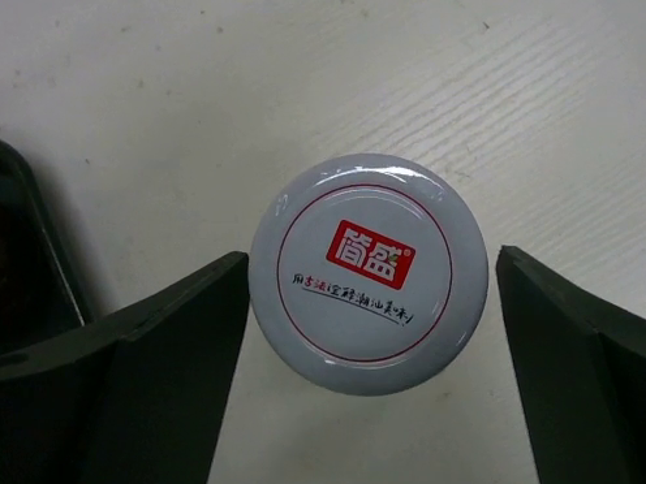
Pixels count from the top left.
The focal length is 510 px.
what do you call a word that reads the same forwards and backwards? a palindrome
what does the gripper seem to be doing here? lining up to grasp the round white-topped object
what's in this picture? a top-down view of a round white lid with a red logo and chinese writing, sitting on a pale surface between two dark gripper fingers.
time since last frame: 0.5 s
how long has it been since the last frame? it's been 0.5 seconds since the last frame.
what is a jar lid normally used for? sealing a jar
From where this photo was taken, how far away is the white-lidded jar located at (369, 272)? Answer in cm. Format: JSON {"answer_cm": 12.6}
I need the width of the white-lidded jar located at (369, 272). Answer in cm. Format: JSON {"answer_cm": 5.9}
